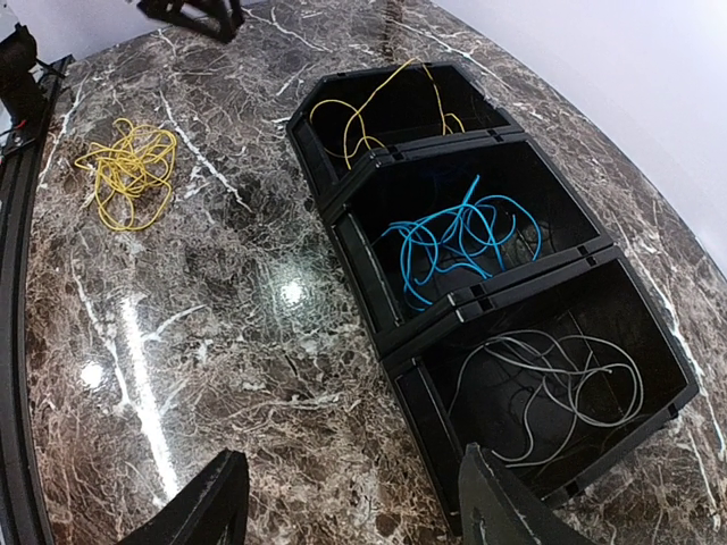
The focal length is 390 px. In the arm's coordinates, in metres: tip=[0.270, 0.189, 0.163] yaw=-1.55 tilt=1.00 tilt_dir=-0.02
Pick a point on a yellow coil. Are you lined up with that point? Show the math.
Yellow coil: pixel (134, 169)
Spot straight below the gripper: (341, 480)
Error right in the picture: about -0.224 m
Error up in the picture: about 0.281 m
Picture right, in the arm's axes = (cos(yaw), sin(yaw)) = (cos(-1.55), sin(-1.55)) = (0.021, -1.000)
Picture up, in the arm's axes = (-sin(yaw), cos(yaw)) = (1.000, 0.021)
Move = error right * picture right + error up * picture up = -0.224 * (0.021, -1.000) + 0.281 * (1.000, 0.021) = (0.276, 0.230) m
Target = tip + move = (0.270, 0.189) + (0.276, 0.230) = (0.546, 0.419) m
Length of the move = sqrt(0.276^2 + 0.230^2) = 0.359 m
Lined up (within 0.02 m)? 0.359 >= 0.02, so no
